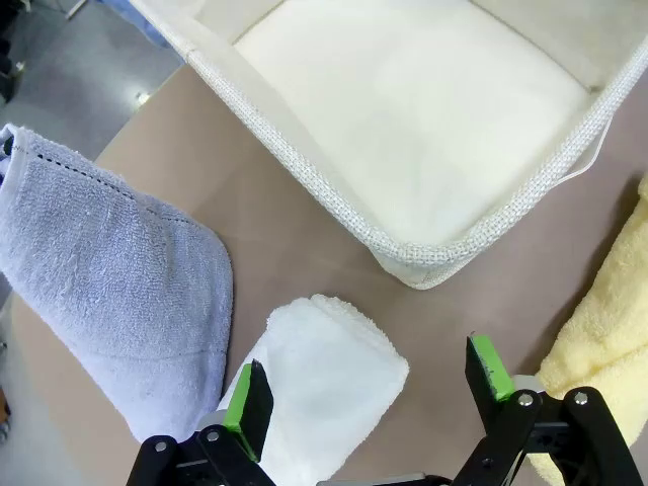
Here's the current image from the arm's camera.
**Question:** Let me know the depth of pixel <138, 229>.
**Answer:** approximately 165 mm

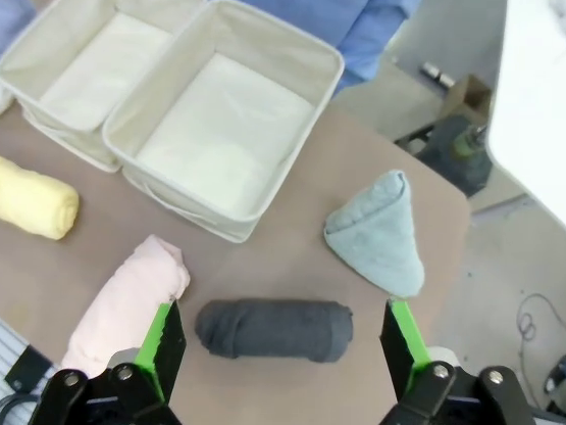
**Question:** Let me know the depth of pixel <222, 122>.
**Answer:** approximately 576 mm

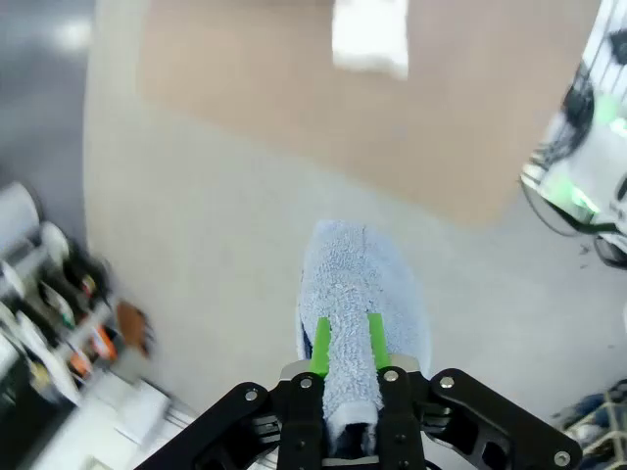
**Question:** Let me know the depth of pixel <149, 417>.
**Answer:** approximately 2679 mm

